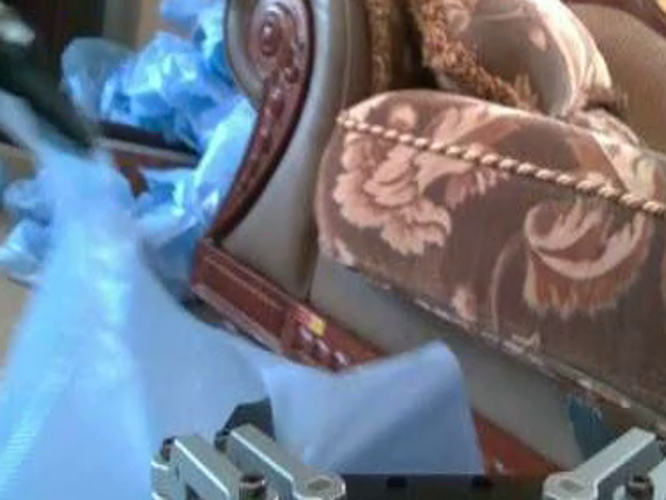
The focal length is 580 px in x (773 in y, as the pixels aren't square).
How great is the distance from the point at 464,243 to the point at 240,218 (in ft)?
1.543

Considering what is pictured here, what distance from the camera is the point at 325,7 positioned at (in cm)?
91.0

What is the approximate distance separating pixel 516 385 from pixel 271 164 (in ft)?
1.588

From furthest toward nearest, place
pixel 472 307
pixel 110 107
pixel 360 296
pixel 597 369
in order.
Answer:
1. pixel 110 107
2. pixel 360 296
3. pixel 472 307
4. pixel 597 369

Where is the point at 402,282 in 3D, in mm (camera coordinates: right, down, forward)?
(93, 32, 750)

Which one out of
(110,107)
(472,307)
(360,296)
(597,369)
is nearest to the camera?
(597,369)

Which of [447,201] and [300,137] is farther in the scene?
[300,137]

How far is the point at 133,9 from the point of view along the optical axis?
2.231 metres

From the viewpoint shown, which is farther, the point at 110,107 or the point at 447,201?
the point at 110,107

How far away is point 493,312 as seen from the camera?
666mm

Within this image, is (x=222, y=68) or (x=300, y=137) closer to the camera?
(x=300, y=137)

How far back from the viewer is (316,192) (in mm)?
844

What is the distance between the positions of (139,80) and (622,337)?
1.246 meters

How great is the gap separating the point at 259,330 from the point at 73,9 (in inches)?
57.56

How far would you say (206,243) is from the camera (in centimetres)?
107.7

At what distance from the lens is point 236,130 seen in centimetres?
119.6

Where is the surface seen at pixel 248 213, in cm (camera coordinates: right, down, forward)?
(-14.3, -4.8, 102.0)

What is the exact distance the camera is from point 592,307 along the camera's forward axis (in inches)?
23.56

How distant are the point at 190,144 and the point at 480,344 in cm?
97.2

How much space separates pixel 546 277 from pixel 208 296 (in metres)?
0.631

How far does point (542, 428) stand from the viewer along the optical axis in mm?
710

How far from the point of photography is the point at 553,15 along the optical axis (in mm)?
990

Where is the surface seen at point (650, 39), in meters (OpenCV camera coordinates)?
(0.811, -0.402, 1.376)
